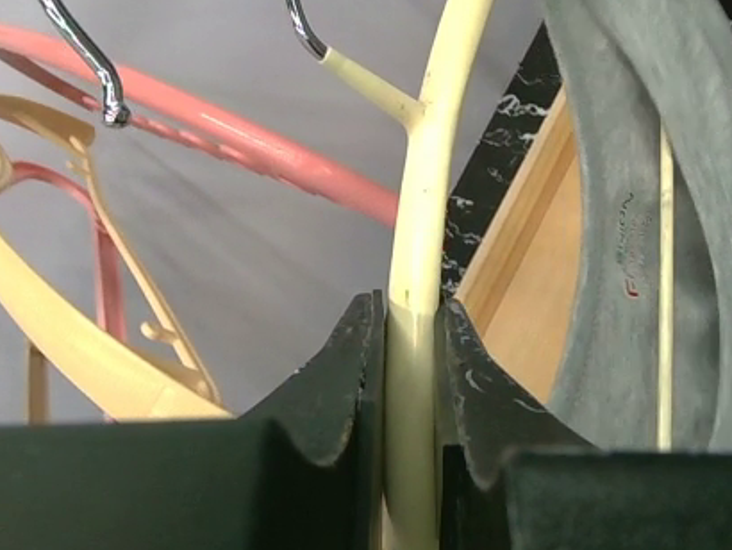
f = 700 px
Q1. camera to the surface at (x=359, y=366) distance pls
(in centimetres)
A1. 10.3 centimetres

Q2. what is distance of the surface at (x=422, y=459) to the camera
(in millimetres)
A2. 119 millimetres

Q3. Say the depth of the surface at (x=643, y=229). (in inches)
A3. 8.9 inches

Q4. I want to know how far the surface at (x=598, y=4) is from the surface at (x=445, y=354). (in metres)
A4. 0.149 metres

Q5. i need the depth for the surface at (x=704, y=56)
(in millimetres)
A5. 218 millimetres

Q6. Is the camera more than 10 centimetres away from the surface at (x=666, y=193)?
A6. yes

